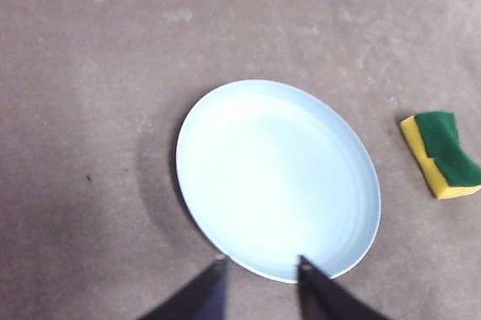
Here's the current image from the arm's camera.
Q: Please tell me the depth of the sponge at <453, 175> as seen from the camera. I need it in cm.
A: around 43.0 centimetres
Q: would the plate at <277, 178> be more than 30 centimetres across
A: no
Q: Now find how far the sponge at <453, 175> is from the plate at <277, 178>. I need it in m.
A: around 0.209 metres
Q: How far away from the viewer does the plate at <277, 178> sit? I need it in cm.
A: around 36.7 centimetres
